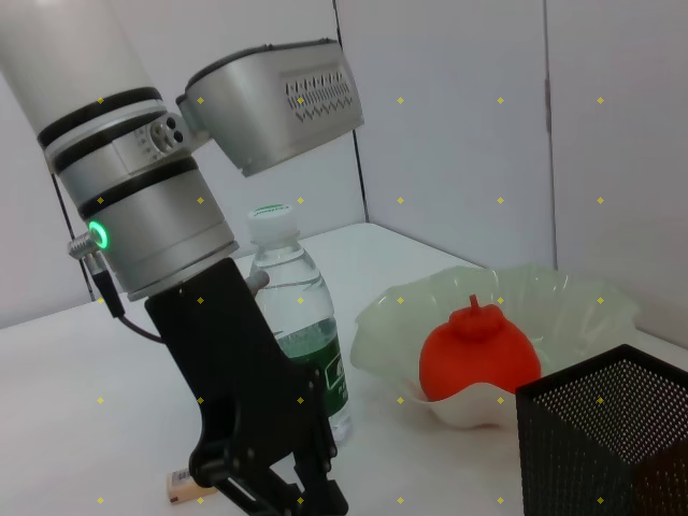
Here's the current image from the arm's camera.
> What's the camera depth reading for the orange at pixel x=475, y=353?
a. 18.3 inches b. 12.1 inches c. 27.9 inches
a. 18.3 inches
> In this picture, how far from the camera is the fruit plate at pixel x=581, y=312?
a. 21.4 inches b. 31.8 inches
a. 21.4 inches
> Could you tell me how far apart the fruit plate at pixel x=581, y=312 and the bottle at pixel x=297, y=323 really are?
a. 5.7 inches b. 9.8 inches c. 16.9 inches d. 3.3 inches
b. 9.8 inches
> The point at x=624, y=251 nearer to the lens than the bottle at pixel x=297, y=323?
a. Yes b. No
b. No
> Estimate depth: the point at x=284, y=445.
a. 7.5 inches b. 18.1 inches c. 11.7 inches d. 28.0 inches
c. 11.7 inches
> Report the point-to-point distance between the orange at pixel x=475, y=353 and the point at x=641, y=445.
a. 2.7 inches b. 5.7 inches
b. 5.7 inches
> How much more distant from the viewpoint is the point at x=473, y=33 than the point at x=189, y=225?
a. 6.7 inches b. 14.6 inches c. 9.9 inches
b. 14.6 inches
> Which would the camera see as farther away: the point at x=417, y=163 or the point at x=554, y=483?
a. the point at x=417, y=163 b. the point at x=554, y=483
a. the point at x=417, y=163
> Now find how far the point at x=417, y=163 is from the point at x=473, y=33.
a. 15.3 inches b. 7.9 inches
b. 7.9 inches
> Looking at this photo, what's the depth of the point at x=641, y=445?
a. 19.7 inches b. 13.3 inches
b. 13.3 inches
